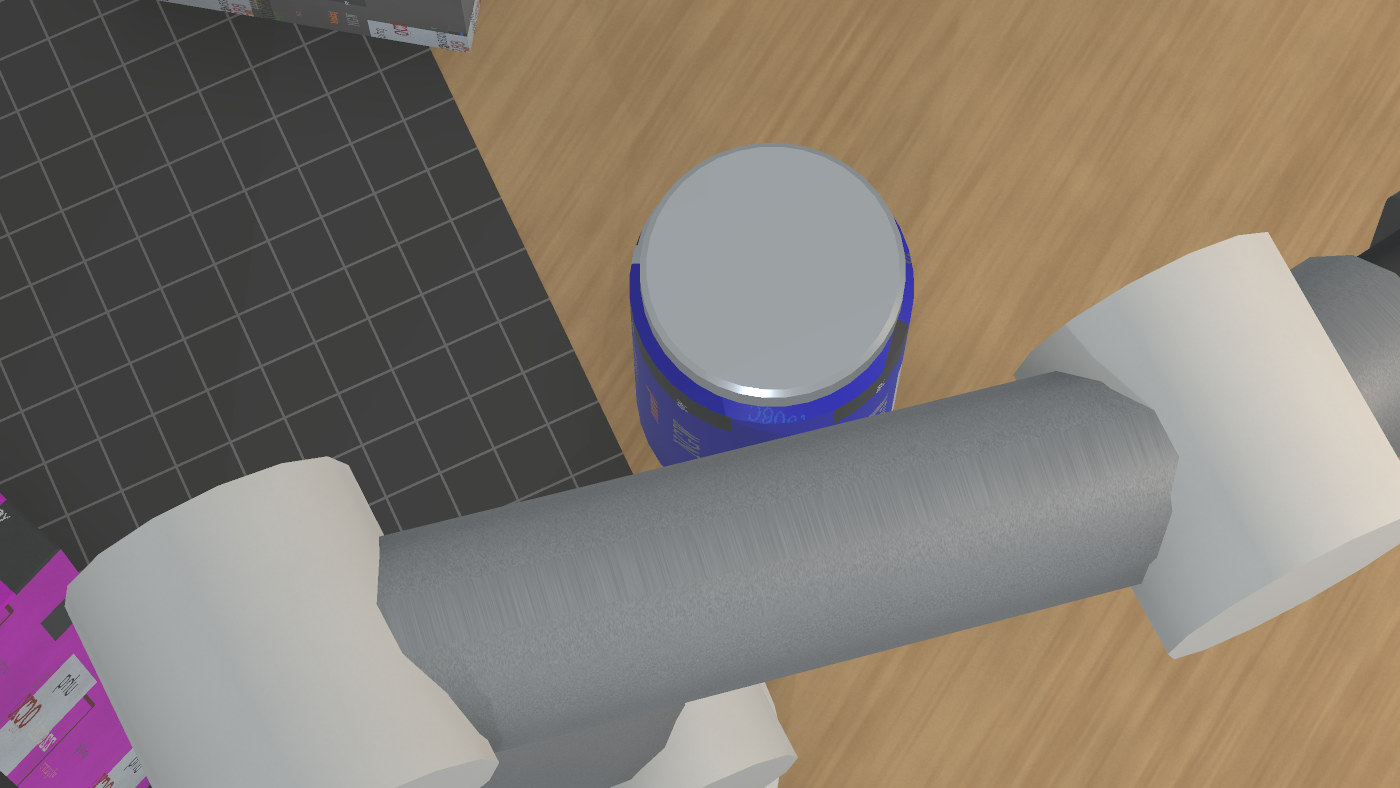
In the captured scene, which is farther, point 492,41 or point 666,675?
point 492,41

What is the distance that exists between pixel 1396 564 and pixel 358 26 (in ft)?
1.32

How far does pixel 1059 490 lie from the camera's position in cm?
95.5

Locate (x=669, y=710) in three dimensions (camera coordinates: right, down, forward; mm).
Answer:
(-9, 91, 1125)

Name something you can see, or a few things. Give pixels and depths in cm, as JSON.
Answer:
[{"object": "jar", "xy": [766, 302], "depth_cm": 118.3}]

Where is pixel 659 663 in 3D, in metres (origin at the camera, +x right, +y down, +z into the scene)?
(-0.010, 0.065, 0.934)

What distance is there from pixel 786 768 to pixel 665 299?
0.15 meters

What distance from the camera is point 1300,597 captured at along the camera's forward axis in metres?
1.01

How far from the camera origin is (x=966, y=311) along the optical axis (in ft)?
4.40

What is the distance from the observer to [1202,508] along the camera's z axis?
0.96 m

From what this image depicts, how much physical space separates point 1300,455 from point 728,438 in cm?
29.7

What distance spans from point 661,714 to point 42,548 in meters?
0.20

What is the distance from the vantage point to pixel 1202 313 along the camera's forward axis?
968 millimetres

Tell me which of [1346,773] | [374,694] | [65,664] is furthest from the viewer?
[1346,773]

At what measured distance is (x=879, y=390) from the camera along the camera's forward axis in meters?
1.22

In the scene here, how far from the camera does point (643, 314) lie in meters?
1.20

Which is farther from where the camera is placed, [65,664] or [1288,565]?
[65,664]

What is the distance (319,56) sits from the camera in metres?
1.36
